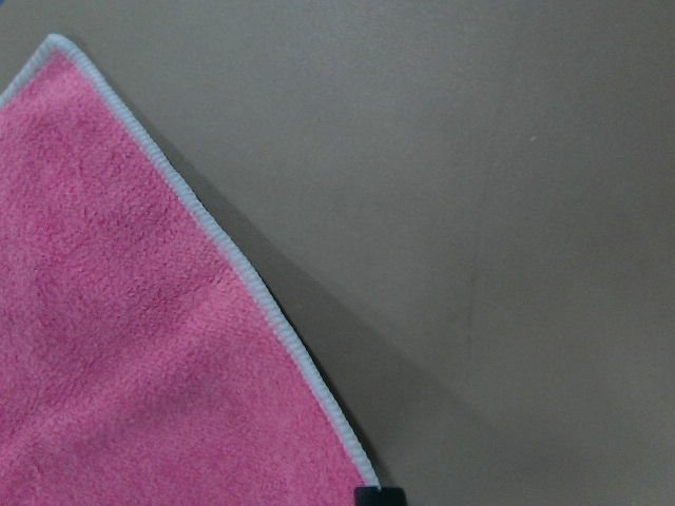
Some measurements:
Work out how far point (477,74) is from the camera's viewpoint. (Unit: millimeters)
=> 174
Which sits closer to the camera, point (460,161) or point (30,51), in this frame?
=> point (460,161)
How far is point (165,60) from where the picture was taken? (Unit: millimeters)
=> 199
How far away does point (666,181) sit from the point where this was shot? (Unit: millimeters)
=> 163
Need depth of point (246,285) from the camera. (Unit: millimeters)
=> 189
